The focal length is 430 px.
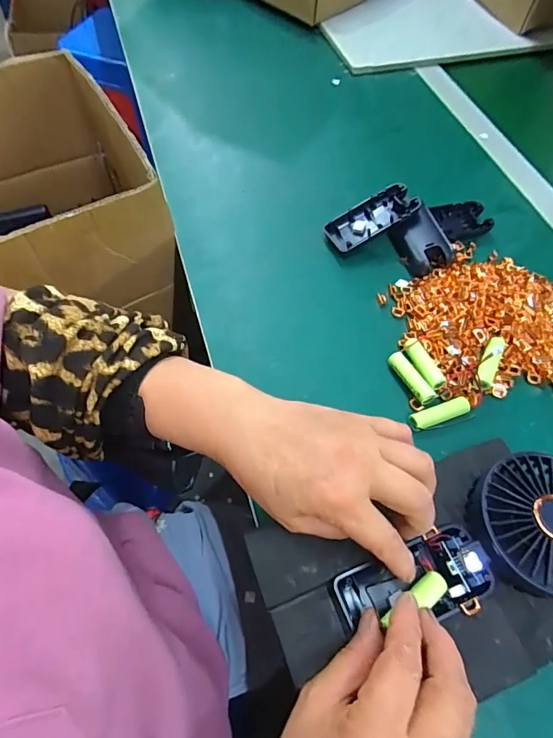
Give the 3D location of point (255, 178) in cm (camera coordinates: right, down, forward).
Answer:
(-2.4, -22.0, 50.0)

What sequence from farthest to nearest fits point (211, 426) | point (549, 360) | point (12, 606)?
point (549, 360)
point (211, 426)
point (12, 606)

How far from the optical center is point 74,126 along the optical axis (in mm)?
561

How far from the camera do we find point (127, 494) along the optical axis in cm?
45.8

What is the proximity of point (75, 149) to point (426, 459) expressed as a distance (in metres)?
0.610

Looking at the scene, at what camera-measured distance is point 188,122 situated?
1.790 feet

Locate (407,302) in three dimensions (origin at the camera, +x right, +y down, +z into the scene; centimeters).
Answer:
(12.5, -6.4, 41.3)

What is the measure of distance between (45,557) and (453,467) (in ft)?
0.913

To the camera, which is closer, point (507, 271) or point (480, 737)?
point (480, 737)

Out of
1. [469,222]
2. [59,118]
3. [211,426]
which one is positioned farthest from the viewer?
[59,118]

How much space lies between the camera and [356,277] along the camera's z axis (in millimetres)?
435

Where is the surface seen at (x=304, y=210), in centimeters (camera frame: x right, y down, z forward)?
(3.0, -17.5, 47.7)

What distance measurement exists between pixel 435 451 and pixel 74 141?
0.594 meters

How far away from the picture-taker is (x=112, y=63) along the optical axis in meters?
1.035

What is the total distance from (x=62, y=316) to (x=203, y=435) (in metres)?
0.128

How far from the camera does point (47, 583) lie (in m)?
0.185

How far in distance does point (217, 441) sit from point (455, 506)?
0.620ft

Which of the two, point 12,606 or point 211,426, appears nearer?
point 12,606

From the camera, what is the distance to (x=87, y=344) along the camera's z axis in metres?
0.276

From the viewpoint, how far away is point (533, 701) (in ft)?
0.880

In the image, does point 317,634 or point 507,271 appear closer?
point 317,634

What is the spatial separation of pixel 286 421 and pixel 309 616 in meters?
0.126

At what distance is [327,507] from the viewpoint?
232mm
